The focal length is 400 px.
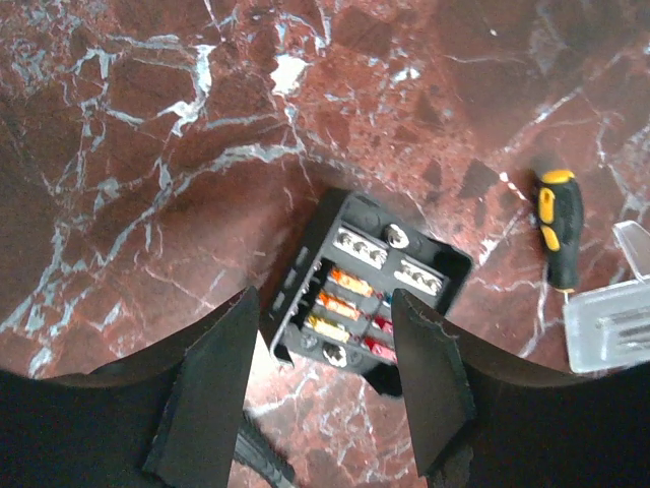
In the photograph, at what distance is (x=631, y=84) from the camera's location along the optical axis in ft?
0.887

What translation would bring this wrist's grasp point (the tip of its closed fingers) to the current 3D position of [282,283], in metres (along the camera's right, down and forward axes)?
(-0.016, 0.001, 0.051)

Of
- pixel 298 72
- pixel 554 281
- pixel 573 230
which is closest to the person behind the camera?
pixel 298 72

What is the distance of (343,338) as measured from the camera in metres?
0.192

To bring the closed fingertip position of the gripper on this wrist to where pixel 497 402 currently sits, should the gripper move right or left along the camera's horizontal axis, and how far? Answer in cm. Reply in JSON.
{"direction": "right", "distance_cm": 3.1}

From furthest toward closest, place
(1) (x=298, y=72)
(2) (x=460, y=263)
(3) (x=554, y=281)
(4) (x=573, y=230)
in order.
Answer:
1. (3) (x=554, y=281)
2. (4) (x=573, y=230)
3. (2) (x=460, y=263)
4. (1) (x=298, y=72)

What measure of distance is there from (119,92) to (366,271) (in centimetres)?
13.6

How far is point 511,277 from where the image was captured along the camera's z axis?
268 mm

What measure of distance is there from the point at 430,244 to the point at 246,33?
0.141 m

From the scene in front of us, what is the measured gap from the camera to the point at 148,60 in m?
0.168

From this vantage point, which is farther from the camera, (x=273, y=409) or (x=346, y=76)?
(x=273, y=409)

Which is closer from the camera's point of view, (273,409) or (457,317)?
(273,409)

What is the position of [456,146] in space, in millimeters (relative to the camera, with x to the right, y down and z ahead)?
(76, -57, 231)

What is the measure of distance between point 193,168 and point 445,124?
14.0cm

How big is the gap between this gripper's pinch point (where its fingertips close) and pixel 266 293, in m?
0.065

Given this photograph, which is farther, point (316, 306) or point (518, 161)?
point (518, 161)

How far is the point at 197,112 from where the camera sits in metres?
0.179

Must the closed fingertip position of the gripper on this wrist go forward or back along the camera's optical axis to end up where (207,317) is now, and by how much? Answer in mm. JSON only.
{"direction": "back", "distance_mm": 37}

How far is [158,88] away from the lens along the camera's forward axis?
0.564ft

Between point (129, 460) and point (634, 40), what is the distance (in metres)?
0.353

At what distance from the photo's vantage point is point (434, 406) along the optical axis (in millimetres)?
91

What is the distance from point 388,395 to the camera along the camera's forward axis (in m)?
0.211

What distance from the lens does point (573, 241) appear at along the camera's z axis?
0.252m

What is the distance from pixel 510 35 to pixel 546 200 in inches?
3.97

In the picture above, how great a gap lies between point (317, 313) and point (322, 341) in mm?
25

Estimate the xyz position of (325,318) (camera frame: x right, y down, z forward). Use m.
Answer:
(0.000, 0.036, 0.193)

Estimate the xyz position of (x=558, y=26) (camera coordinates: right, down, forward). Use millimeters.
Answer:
(141, -133, 239)
